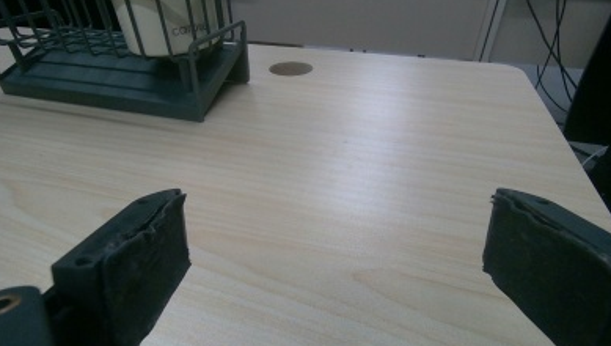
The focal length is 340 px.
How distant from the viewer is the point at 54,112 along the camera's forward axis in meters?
0.303

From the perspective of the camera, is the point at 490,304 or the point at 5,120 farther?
the point at 5,120

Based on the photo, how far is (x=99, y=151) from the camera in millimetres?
248

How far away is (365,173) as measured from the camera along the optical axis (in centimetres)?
22.3

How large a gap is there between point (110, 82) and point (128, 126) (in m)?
0.064

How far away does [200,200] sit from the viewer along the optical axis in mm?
202

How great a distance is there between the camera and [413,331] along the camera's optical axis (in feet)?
0.443

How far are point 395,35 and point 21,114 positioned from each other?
56.92 inches

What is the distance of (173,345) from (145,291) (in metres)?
0.079

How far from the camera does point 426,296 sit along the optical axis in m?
0.148

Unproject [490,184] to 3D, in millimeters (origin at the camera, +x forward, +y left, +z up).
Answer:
(213, -116, -7)

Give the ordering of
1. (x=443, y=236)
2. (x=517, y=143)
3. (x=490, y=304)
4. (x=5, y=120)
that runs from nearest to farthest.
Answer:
(x=490, y=304), (x=443, y=236), (x=517, y=143), (x=5, y=120)

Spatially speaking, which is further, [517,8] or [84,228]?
[517,8]

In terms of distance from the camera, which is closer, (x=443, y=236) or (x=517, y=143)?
(x=443, y=236)

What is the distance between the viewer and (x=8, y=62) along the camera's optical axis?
420 millimetres

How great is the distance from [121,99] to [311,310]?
0.842 ft

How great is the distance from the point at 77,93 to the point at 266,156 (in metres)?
0.203

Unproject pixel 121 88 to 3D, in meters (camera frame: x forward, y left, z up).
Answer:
(0.304, 0.164, 0.075)

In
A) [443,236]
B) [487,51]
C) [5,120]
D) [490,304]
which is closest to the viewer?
[490,304]

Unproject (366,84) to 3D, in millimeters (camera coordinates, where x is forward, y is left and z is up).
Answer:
(353, -63, 91)

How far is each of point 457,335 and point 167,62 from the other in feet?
1.035

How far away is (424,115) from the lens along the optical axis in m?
0.294

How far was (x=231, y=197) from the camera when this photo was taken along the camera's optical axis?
20.4 centimetres
